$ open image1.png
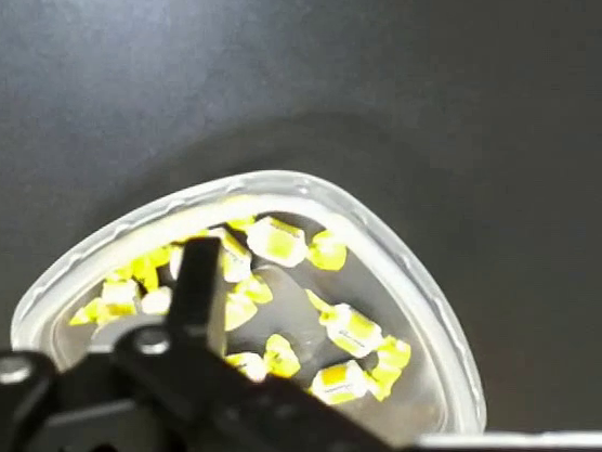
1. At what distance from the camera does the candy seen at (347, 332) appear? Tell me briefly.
Depth: 0.350 m.
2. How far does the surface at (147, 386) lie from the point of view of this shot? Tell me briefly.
Estimated at 0.107 m.
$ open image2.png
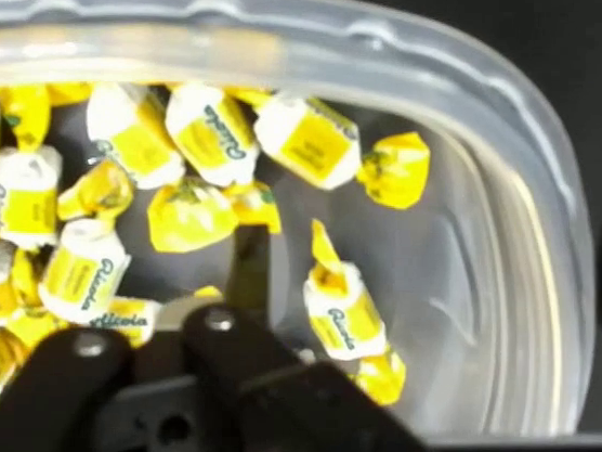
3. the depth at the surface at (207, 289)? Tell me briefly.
About 0.207 m from the camera.
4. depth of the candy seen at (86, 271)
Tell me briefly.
About 0.189 m.
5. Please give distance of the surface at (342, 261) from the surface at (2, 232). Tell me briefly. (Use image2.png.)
Straight line: 0.081 m.
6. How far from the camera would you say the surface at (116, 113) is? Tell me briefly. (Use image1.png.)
Depth: 0.333 m.
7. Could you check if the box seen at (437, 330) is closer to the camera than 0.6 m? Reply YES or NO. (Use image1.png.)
YES
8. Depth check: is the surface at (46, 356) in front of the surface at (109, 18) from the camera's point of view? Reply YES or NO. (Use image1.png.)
YES
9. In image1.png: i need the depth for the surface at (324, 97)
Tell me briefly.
The camera is 0.323 m from the surface at (324, 97).
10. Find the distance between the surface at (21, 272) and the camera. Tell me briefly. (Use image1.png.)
Approximately 0.375 m.
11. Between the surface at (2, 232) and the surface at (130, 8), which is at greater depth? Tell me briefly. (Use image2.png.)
The surface at (2, 232) is the more distant one.
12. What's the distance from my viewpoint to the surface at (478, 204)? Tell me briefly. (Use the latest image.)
Close to 0.179 m.
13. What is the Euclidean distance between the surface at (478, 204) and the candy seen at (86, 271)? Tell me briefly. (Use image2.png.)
approx 0.093 m
